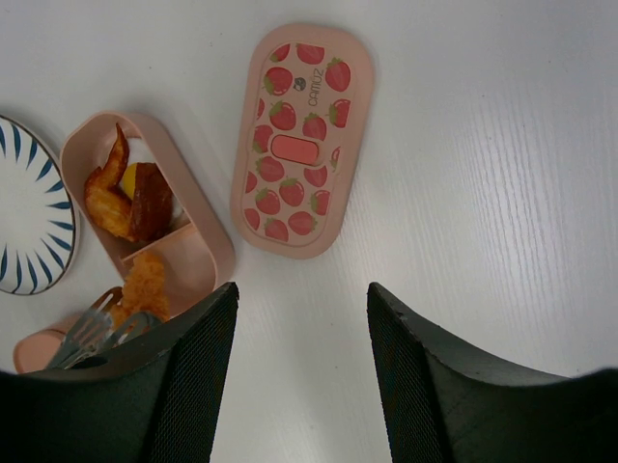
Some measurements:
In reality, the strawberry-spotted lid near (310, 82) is 0.10m wide.
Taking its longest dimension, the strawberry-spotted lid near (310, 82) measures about 0.19m.
